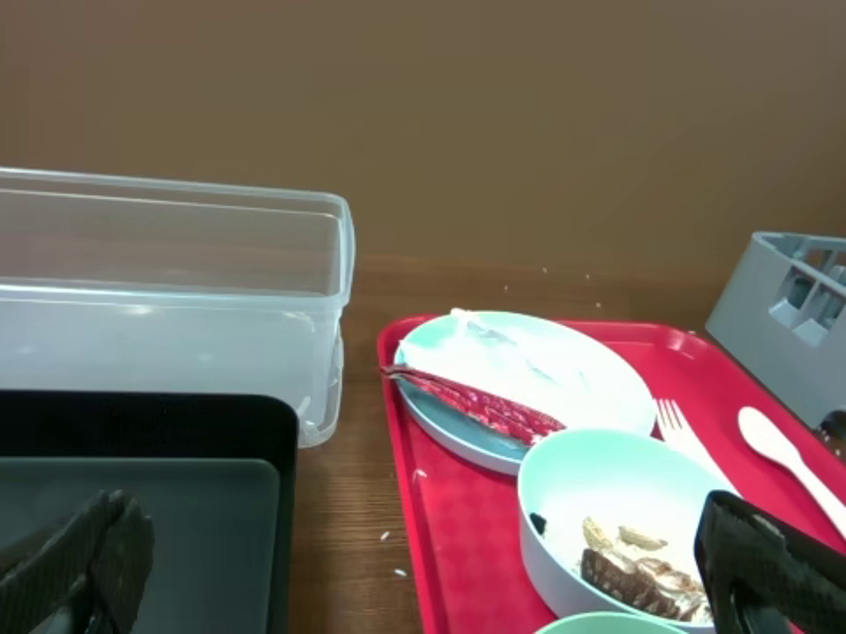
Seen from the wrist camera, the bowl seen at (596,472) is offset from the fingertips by 9.9cm to the right.
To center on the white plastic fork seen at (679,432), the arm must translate right.
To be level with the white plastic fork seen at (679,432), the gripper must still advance 25.4cm.
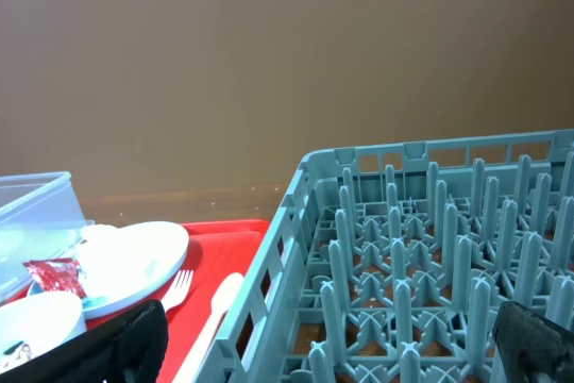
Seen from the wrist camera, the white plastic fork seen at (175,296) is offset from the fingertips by 17.5cm to the left.
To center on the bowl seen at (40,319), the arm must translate left.
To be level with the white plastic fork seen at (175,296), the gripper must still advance 22.6cm.
